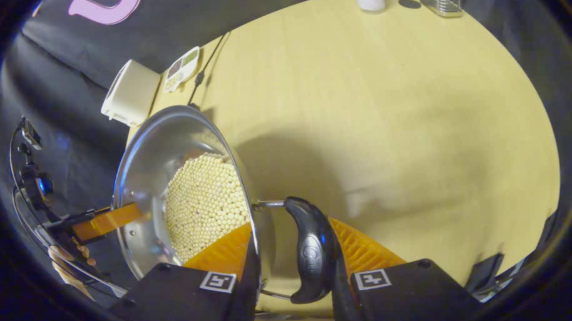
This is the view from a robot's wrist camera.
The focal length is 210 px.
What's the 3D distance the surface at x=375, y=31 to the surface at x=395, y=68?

Roughly 0.078 m

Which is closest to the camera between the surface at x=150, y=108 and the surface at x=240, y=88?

The surface at x=240, y=88

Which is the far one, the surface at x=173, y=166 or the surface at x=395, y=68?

The surface at x=173, y=166

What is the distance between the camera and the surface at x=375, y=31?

Roughly 0.185 m

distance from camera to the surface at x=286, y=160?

Roughly 0.197 m

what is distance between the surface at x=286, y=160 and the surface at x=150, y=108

Roughly 0.399 m

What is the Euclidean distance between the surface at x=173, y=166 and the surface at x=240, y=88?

Roughly 0.158 m

